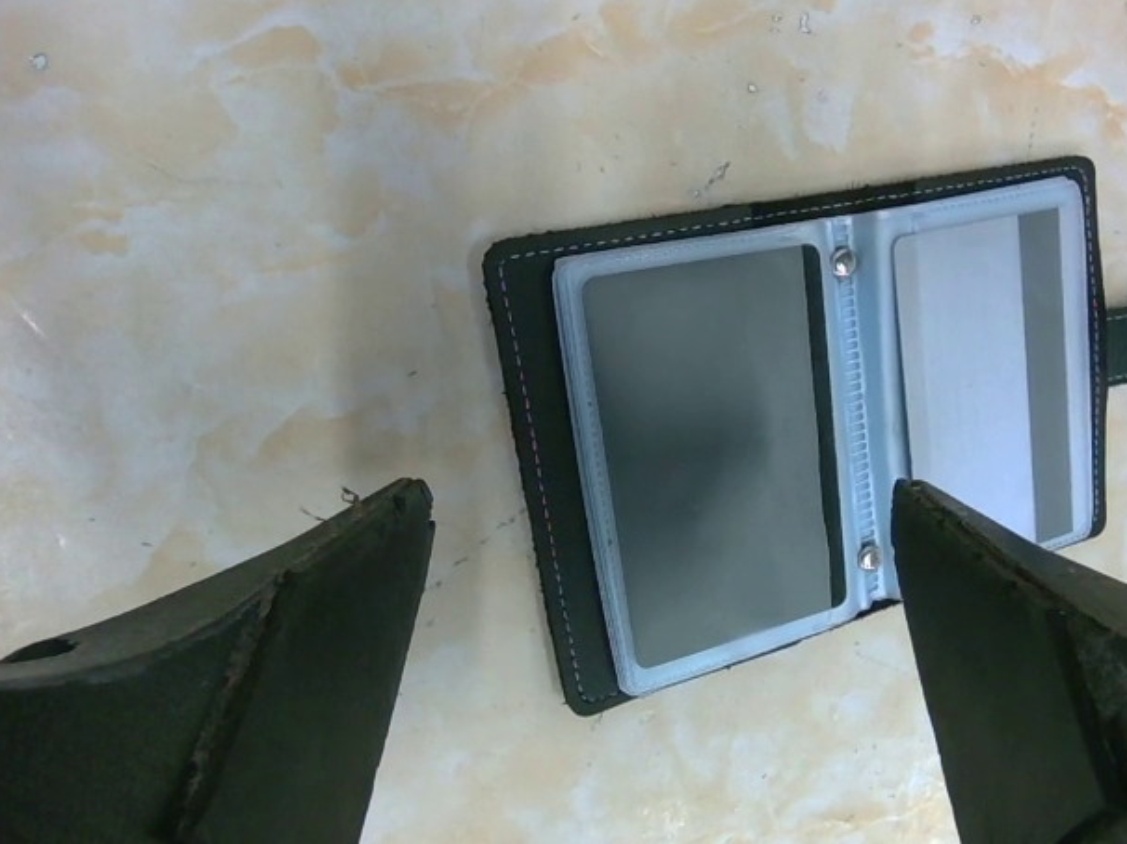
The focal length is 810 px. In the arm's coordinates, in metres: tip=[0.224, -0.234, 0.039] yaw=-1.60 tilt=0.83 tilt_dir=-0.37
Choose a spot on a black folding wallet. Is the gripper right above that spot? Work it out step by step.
Black folding wallet: at (774, 356)
Spot straight below the gripper: (630, 483)
Gap right in the picture ≈ 0.032 m
Gap up in the picture ≈ 0.026 m
Picture right, in the arm's axes = (cos(yaw), sin(yaw)) = (cos(-1.60), sin(-1.60)) = (-0.029, -1.000)
Picture up, in the arm's axes = (-sin(yaw), cos(yaw)) = (1.000, -0.029)
Move = gap right × picture right + gap up × picture up = 0.032 × (-0.029, -1.000) + 0.026 × (1.000, -0.029) = (0.025, -0.033) m
New position = tip + move = (0.224, -0.234) + (0.025, -0.033) = (0.249, -0.267) m
Distance to move = √(0.025² + (-0.033)²) = 0.041 m
Lined up (within 0.02 m)? 0.041 ≥ 0.02, so no
